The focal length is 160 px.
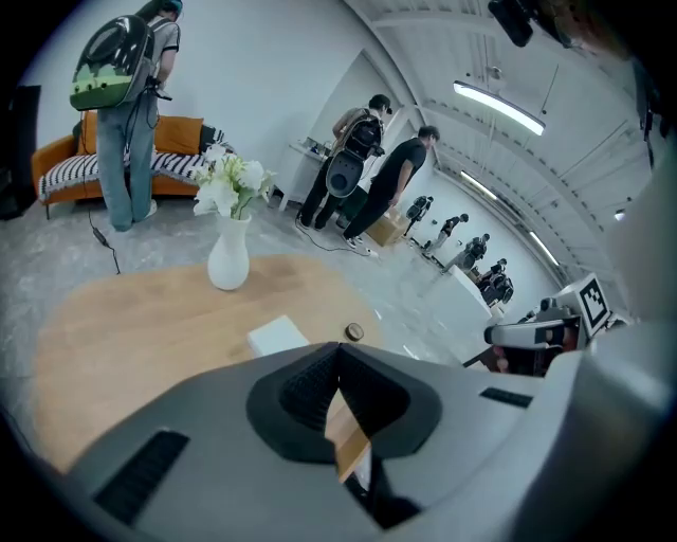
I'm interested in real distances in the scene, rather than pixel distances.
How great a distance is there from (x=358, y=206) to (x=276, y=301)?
99.95 inches

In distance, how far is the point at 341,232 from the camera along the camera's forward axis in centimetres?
229.7

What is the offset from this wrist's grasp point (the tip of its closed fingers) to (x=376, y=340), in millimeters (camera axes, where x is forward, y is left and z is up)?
(386, -116, -189)

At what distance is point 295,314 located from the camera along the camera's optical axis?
1.382ft

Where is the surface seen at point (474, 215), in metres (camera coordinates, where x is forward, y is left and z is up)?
(3.932, -4.183, 1.601)

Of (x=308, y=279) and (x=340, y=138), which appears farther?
(x=340, y=138)

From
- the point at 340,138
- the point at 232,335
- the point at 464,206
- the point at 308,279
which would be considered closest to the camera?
the point at 232,335

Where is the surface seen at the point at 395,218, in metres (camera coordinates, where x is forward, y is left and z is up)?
(2.785, -1.039, 0.898)

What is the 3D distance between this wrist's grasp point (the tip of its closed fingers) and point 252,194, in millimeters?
273

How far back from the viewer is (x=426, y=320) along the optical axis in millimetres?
1710

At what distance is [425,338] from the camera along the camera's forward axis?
1.44 metres

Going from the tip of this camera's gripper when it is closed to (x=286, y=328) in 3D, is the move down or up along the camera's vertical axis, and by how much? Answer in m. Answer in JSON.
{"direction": "down", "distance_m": 0.082}

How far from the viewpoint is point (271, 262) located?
51.8 cm

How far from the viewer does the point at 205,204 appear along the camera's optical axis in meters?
0.20

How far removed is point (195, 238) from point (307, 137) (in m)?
1.87

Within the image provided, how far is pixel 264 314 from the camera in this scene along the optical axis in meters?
0.37

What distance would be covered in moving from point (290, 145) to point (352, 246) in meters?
1.51

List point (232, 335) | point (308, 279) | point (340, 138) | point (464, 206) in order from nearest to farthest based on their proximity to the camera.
1. point (232, 335)
2. point (308, 279)
3. point (340, 138)
4. point (464, 206)

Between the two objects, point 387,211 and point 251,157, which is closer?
point 251,157

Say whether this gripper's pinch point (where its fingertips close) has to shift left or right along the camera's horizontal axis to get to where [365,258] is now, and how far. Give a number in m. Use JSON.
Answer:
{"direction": "right", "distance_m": 0.340}

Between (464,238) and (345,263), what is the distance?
474.6 cm

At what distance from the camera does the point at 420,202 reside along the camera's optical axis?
13.712 feet

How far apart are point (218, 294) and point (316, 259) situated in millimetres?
399

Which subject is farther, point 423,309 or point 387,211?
point 387,211

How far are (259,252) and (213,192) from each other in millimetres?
1051

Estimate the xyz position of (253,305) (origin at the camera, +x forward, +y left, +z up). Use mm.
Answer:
(373, 216, -97)

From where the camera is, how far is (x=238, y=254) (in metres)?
0.33
